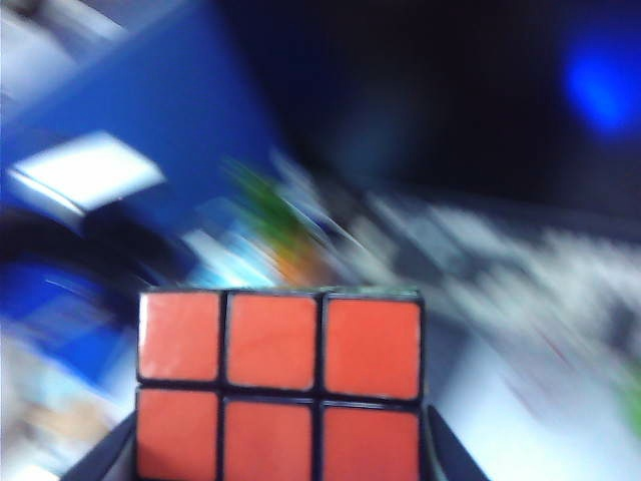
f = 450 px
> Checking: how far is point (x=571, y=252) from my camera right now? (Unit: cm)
about 61.3 centimeters
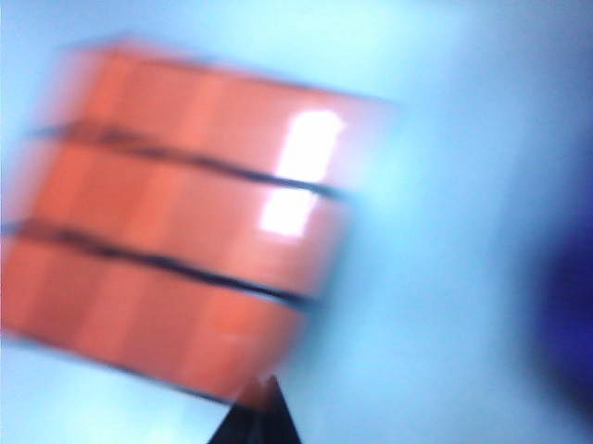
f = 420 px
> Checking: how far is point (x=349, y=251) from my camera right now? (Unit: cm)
about 13.0 centimeters
